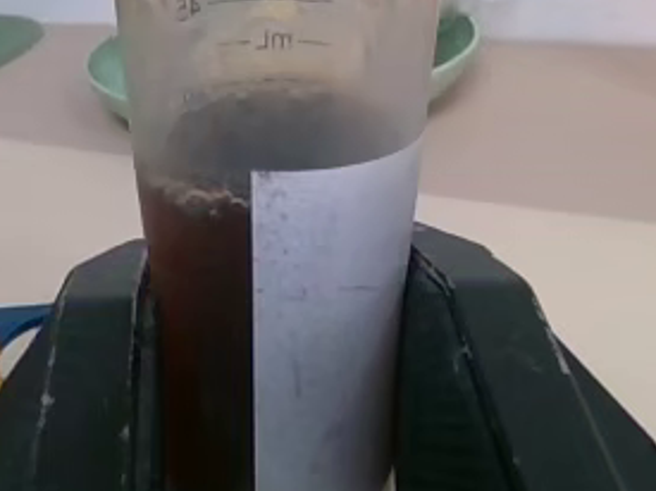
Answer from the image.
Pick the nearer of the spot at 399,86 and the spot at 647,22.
I'd say the spot at 399,86.
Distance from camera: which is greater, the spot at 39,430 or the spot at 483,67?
The spot at 483,67 is more distant.
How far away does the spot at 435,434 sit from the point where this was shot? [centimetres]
Somewhere near 7.6 cm.
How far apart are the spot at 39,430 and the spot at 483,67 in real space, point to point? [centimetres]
44.7 cm
